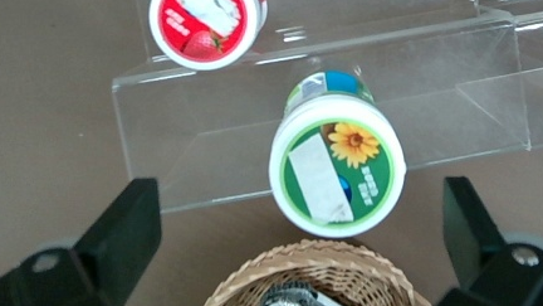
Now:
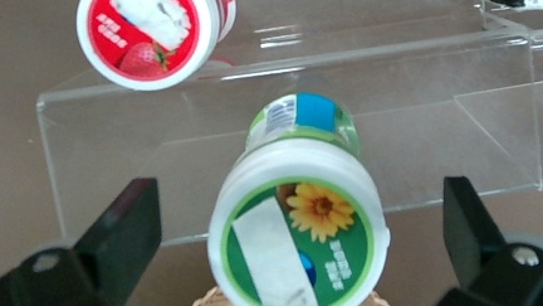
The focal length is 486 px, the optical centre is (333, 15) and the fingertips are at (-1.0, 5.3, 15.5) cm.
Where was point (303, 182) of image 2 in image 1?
[340, 122]
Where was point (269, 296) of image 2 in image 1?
[317, 210]
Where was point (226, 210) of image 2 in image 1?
[283, 145]
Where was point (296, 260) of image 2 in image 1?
[336, 182]
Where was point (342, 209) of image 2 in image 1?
[370, 142]
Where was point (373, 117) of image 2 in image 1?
[387, 90]
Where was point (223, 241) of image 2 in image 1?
[281, 170]
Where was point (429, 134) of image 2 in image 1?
[434, 103]
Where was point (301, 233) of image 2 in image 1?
[339, 161]
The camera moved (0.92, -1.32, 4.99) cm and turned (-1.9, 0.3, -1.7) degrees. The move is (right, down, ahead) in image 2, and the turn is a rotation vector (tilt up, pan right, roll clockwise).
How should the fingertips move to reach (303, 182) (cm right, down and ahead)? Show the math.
Match in image 1: (340, 122)
Lens distortion: small
Corrected for the turn = (340, 122) rotated by (1.9, -0.3, 1.7) degrees = (334, 105)
Parallax in y = 105 - 182 = -77 px
Pixels from centre = 105 - 15 = 90 px
Depth = (focal length · move down - pixels from centre · move ahead) / parallax = (486 · (-1.32) - 90 · 4.99) / (-77) = (-641.52 - 449.1) / (-77) = -1090.62 / (-77) = 14.2 cm
Right of the camera = (x - centre x) · depth / focal length = (303 - 333) · 14.2 / 486 = -0.9 cm
Down from the camera = (y - centre y) · depth / focal length = (182 - 15) · 14.2 / 486 = 4.9 cm
Offset = (right, down, depth) - fingertips = (-0.9, 4.9, 14.2) - (-1.0, 5.3, 15.5) = (0.1, -0.4, -1.3) cm
Would the fingertips close on that exact spot? yes
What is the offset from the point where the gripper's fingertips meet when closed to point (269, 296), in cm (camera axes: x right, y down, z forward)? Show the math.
Match in image 1: (317, 210)
Lens distortion: small
Corrected for the turn = (317, 210) rotated by (1.9, -0.3, 1.7) degrees = (309, 191)
Parallax in y = 191 - 296 = -105 px
Pixels from centre = 191 - 15 = 176 px
Depth = (focal length · move down - pixels from centre · move ahead) / parallax = (486 · (-1.32) - 176 · 4.99) / (-105) = (-641.52 - 878.24) / (-105) = -1519.76 / (-105) = 14.5 cm
Right of the camera = (x - centre x) · depth / focal length = (269 - 333) · 14.5 / 486 = -1.9 cm
Down from the camera = (y - centre y) · depth / focal length = (296 - 15) · 14.5 / 486 = 8.4 cm
Offset = (right, down, depth) - fingertips = (-1.9, 8.4, 14.5) - (-1.0, 5.3, 15.5) = (-0.9, 3.1, -1.0) cm
Would the fingertips close on that exact spot? no
